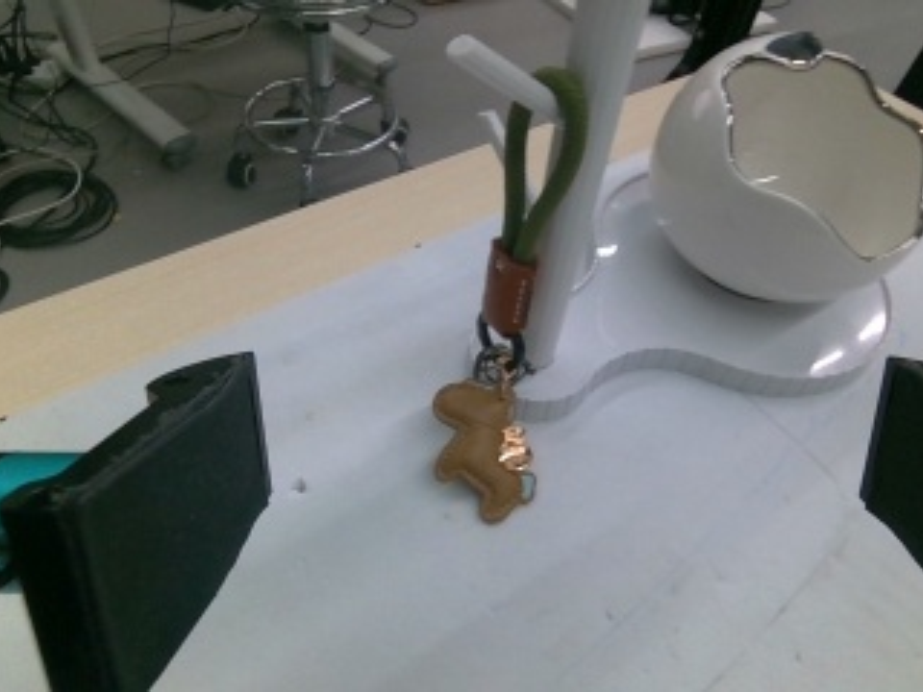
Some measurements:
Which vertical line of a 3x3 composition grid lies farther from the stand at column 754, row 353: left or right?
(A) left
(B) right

A

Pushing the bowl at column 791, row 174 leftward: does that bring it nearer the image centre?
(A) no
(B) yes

B

